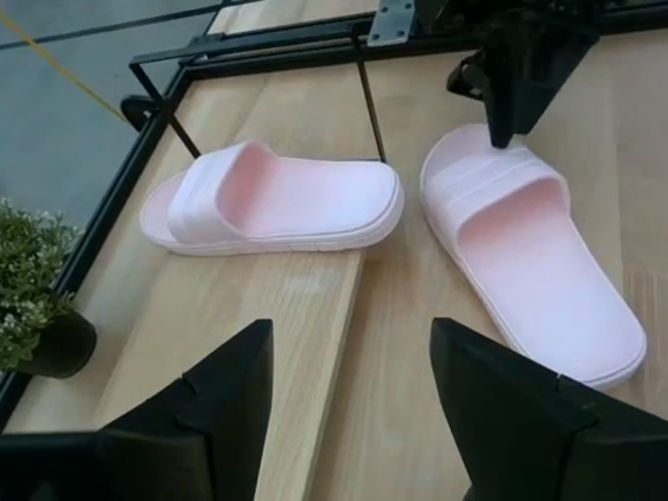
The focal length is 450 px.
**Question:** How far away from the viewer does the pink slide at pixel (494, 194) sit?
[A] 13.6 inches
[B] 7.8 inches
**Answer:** A

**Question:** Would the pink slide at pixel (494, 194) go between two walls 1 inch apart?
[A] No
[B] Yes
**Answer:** A

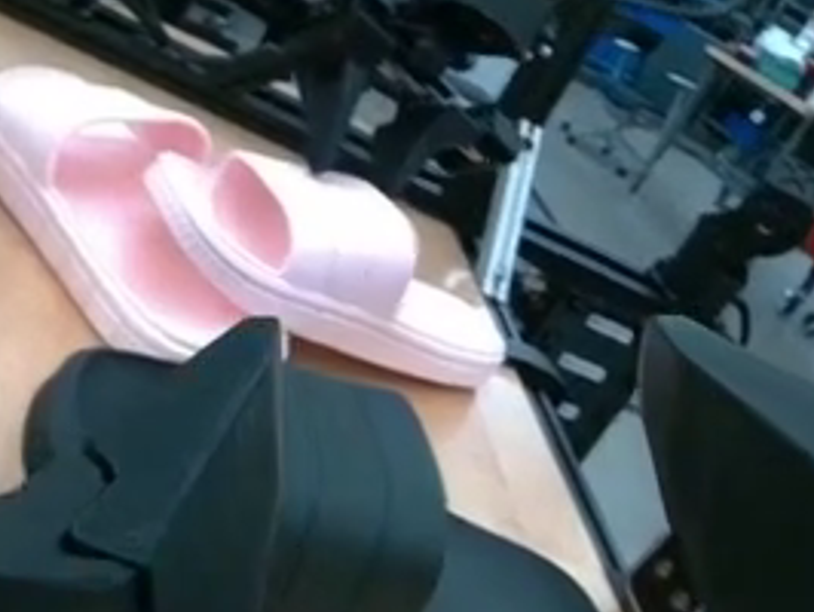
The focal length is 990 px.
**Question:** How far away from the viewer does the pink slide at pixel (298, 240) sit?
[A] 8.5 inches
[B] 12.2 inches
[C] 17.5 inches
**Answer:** C

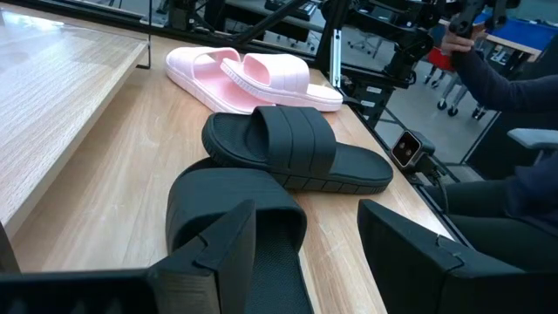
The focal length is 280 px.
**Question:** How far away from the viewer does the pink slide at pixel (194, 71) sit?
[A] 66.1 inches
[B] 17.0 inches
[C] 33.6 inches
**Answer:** B

